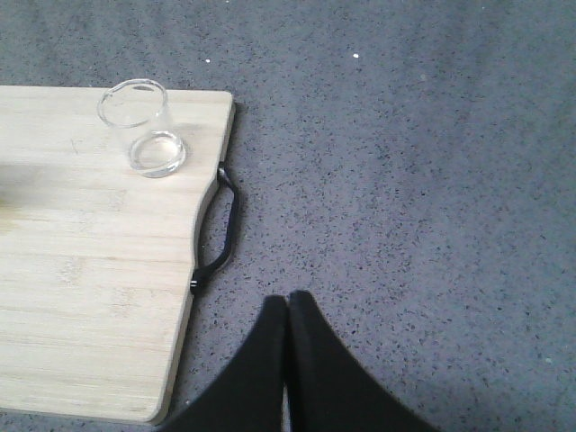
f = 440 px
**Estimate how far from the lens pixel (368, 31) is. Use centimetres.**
47.9 centimetres

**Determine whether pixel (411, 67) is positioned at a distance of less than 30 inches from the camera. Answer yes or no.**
yes

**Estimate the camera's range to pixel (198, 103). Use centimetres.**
39.8 centimetres

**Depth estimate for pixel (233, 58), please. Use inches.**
18.2 inches

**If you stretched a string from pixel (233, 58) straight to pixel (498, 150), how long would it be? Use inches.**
10.8 inches

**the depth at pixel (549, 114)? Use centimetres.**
39.6 centimetres

